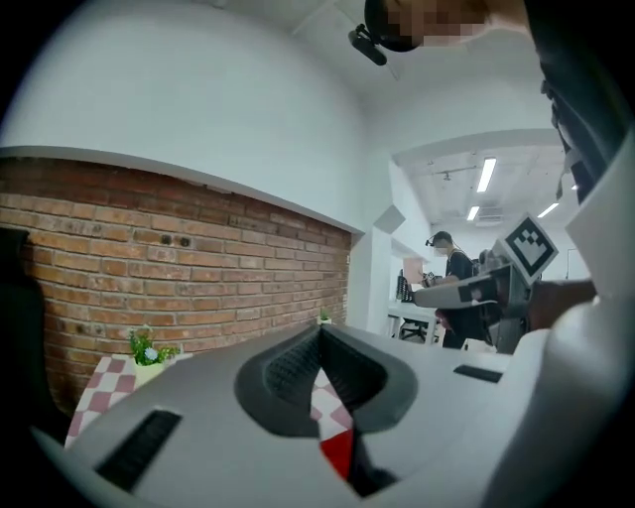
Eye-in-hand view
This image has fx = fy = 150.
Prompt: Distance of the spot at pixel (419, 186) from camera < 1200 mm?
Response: No.

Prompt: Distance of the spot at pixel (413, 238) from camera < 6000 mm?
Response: Yes.

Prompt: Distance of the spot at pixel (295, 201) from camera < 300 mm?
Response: No.

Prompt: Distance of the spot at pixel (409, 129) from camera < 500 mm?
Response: No.

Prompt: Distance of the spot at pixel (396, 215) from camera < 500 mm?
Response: No.

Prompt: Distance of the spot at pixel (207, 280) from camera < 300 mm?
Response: No.

